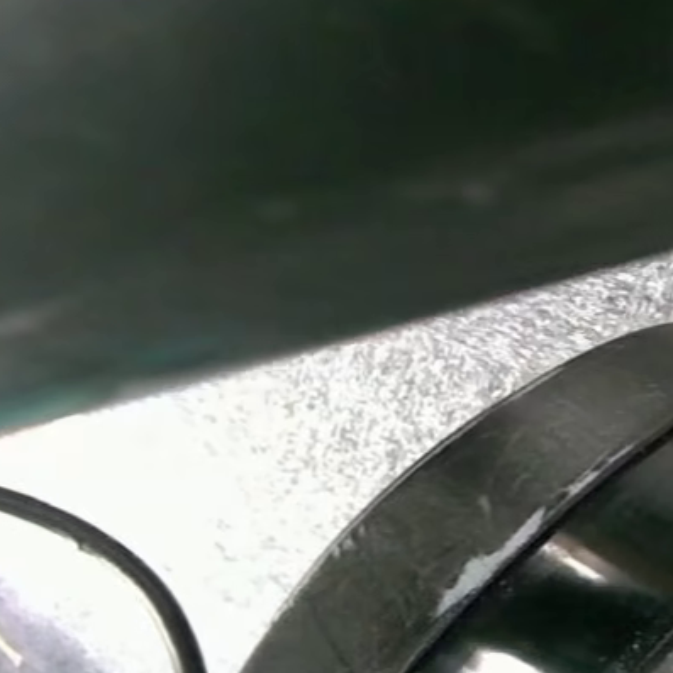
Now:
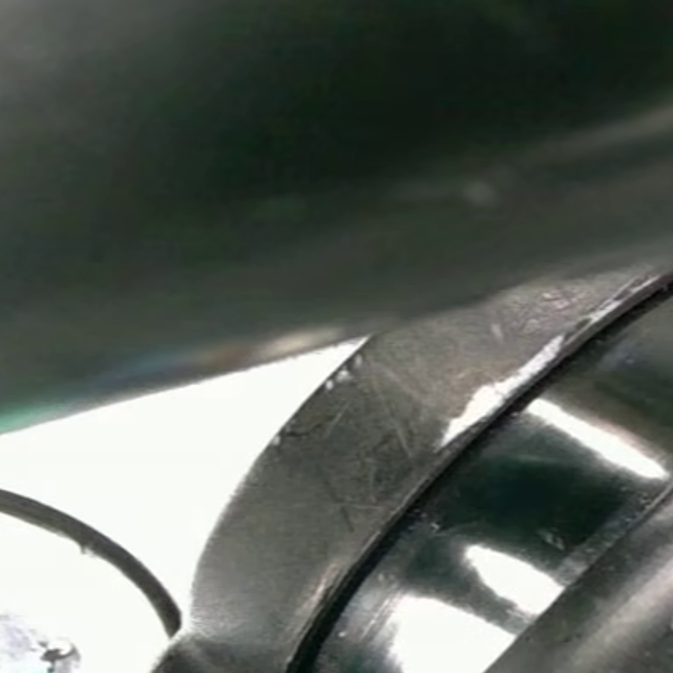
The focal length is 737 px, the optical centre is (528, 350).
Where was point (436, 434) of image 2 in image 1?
[431, 605]
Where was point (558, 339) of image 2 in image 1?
[540, 513]
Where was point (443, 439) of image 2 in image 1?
[437, 610]
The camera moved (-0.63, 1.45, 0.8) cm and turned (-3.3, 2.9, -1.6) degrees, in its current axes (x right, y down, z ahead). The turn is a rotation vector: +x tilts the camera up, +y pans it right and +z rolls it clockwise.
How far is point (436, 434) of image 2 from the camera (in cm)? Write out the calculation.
In image 1: (431, 605)
Lens distortion: small
Corrected for the turn = (431, 605) rotated by (3.3, -2.9, 1.6) degrees = (388, 557)
Disparity in y = 557 − 434 = 123 px
Pixels from centre = 557 − 350 = 207 px
Depth = (focal length × move down − pixels from centre × move ahead) / disparity = (737 × 1.45 − 207 × 0.8) / 123 = (1068.65 − 165.6) / 123 = 903.05 / 123 = 7.3 cm
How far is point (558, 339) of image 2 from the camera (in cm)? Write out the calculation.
In image 1: (540, 513)
Lens distortion: small
Corrected for the turn = (540, 513) rotated by (3.3, -2.9, 1.6) degrees = (499, 469)
Disparity in y = 469 − 339 = 130 px
Pixels from centre = 469 − 350 = 119 px
Depth = (focal length × move down − pixels from centre × move ahead) / disparity = (737 × 1.45 − 119 × 0.8) / 130 = (1068.65 − 95.2) / 130 = 973.45 / 130 = 7.5 cm
